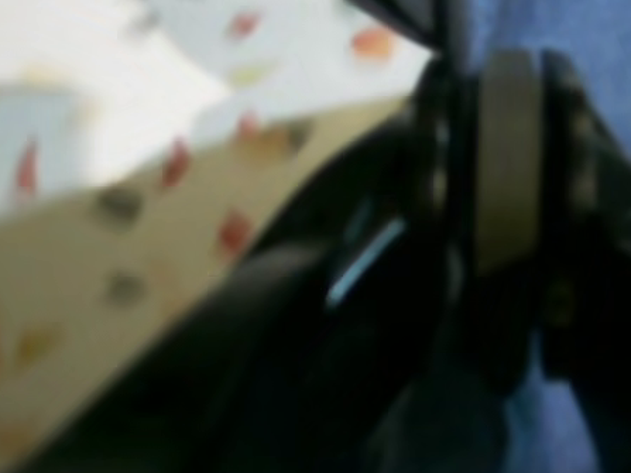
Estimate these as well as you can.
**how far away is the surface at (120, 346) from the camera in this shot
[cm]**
18.9cm.

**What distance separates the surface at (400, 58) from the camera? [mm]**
206mm.

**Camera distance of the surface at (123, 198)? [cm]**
19.7cm.

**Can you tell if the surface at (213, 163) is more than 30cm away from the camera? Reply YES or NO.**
NO.

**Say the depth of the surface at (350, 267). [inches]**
3.3in.

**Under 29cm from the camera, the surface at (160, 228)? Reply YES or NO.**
YES.

